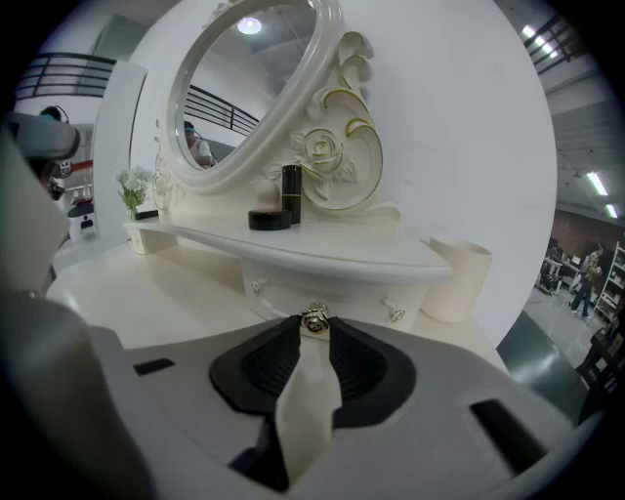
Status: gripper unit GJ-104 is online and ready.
(1) Which one is closer to the lens, the point at (213, 207) or the black round compact seen at (270, 221), in this image?
Solution: Should be the black round compact seen at (270, 221).
(2) Along the viewing direction, how far away is the small drawer seen at (336, 294)?
Solution: Depth: 4.7 inches.
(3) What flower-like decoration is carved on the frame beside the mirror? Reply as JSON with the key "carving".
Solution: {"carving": "rose"}
(4) Given 10 inches, is the black lipstick tube seen at (292, 194) nearer the camera than that?
Solution: Yes.
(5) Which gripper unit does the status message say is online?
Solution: The status message says gripper unit GJ-104 is online.
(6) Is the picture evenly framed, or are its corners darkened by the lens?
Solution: The corners are dark, as is typical of a wide fisheye lens.
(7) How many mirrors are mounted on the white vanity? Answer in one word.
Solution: One
